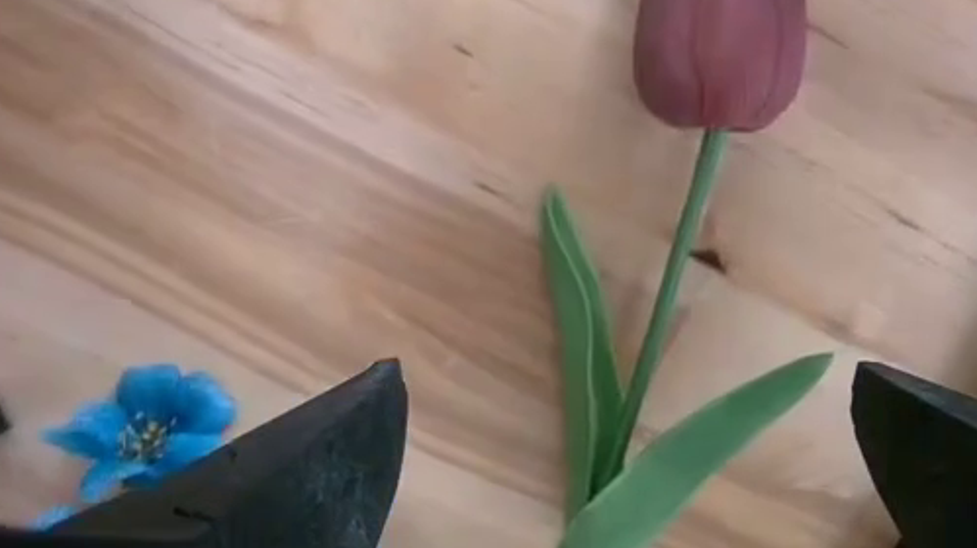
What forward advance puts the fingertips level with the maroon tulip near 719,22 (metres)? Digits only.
0.038

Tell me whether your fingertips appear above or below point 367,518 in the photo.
Above

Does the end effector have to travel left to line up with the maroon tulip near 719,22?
No

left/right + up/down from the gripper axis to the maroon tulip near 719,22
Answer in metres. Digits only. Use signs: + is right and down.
(0.016, -0.059)

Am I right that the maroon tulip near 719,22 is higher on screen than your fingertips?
Yes

